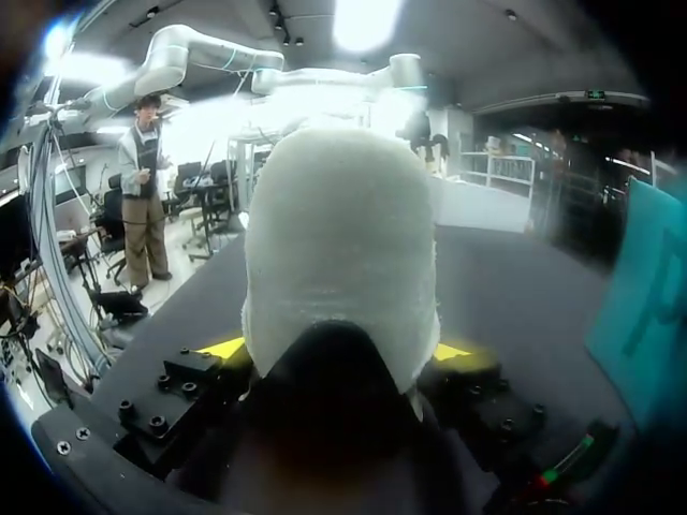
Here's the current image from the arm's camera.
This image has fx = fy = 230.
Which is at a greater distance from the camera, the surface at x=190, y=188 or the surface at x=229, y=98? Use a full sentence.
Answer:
Between the surface at x=190, y=188 and the surface at x=229, y=98, the one lying at greater depth is the surface at x=229, y=98.
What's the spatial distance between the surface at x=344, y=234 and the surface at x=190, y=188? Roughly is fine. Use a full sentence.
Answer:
The 3D distance between the surface at x=344, y=234 and the surface at x=190, y=188 comes to 2.20 m.
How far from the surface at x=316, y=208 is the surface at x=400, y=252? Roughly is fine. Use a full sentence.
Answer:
Taking depth into account, the surface at x=400, y=252 and the surface at x=316, y=208 are 0.03 m apart.
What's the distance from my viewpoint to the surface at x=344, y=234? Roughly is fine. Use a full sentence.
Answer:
The surface at x=344, y=234 has a depth from the camera of 0.06 m.
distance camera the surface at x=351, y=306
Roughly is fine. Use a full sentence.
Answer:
The range from the camera to the surface at x=351, y=306 is 0.07 m.
